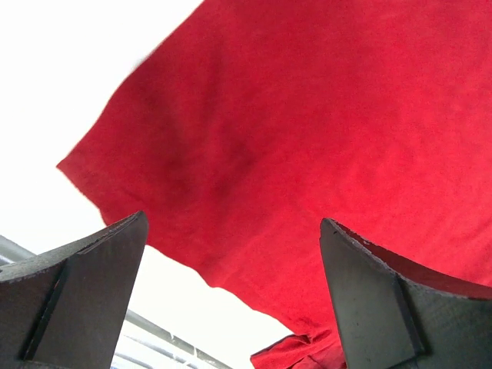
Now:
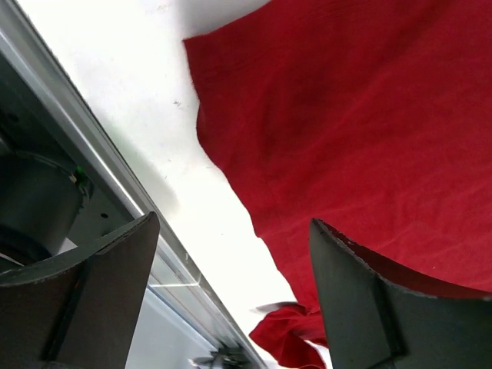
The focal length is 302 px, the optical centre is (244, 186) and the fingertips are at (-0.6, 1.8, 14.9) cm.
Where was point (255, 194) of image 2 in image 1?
[187, 252]
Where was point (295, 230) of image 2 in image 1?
[241, 267]
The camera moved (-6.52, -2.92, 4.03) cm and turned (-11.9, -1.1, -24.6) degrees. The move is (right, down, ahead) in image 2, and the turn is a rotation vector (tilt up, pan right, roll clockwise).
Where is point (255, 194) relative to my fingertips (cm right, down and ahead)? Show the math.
Same point in image 1: (187, 252)
Lens distortion: small
With the camera's turn undone = (187, 252) rotated by (11.9, 1.1, 24.6) degrees = (185, 162)
Disparity in x = 185 − 255 = -70 px
Pixels from centre = 185 − 244 = -59 px
Depth = (focal length × move right − pixels from centre × move ahead) / disparity = (302 × (-6.52) − (-59) × 4.03) / (-70) = (-1969.04 − (-237.77)) / (-70) = -1731.27 / (-70) = 24.7 cm
Right of the camera = (x − centre x) × depth / focal length = (255 − 244) × 24.7 / 302 = 0.9 cm
Down from the camera = (y − centre y) × depth / focal length = (194 − 186) × 24.7 / 302 = 0.7 cm
Offset = (right, down, depth) − fingertips = (0.9, 0.7, 24.7) − (-0.6, 1.8, 14.9) = (1.5, -1.1, 9.8) cm
Between the fingers? no
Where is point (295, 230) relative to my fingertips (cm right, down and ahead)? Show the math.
Same point in image 1: (241, 267)
Lens distortion: small
With the camera's turn undone = (241, 267) rotated by (11.9, 1.1, 24.6) degrees = (227, 197)
Disparity in x = 227 − 295 = -68 px
Pixels from centre = 227 − 244 = -17 px
Depth = (focal length × move right − pixels from centre × move ahead) / disparity = (302 × (-6.52) − (-17) × 4.03) / (-68) = (-1969.04 − (-68.51)) / (-68) = -1900.53 / (-68) = 27.9 cm
Right of the camera = (x − centre x) × depth / focal length = (295 − 244) × 27.9 / 302 = 4.7 cm
Down from the camera = (y − centre y) × depth / focal length = (230 − 186) × 27.9 / 302 = 4.1 cm
Offset = (right, down, depth) − fingertips = (4.7, 4.1, 27.9) − (-0.6, 1.8, 14.9) = (5.3, 2.3, 13.0) cm
Between the fingers? no
